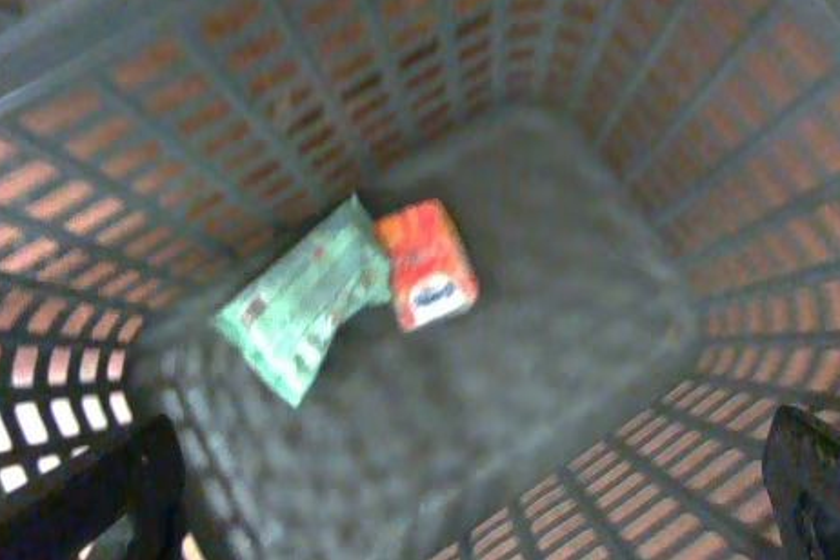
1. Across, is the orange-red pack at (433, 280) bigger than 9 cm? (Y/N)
N.
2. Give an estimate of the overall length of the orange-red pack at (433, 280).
7.4 cm.
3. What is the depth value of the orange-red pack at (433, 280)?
38.2 cm.
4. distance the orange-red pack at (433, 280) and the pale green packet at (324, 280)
6.9 cm.
